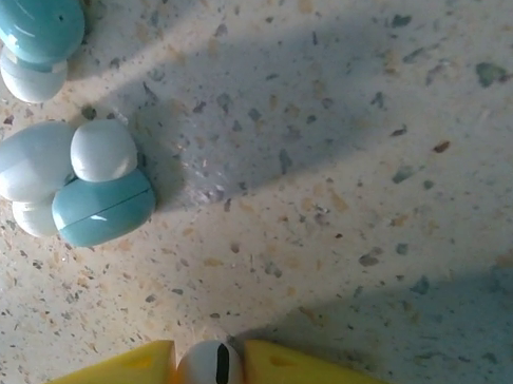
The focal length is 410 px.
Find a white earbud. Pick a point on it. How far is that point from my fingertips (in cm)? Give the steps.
Where the fingertips would meet: at (209, 361), depth: about 9.3 cm
White earbud: at (34, 84), depth: about 7.8 cm
Forward = object depth - fingertip depth = 7.8 - 9.3 = -1.5 cm
Right of the fingertips: about -3.3 cm
Down from the fingertips: about -5.8 cm
Total distance = sqrt(forward^2 + right^2 + down^2) = sqrt((-1.5)^2 + (-3.3)^2 + (-5.8)^2) = 6.8 cm
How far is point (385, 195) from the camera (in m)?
0.070
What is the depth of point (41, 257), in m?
0.108
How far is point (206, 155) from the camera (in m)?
0.080
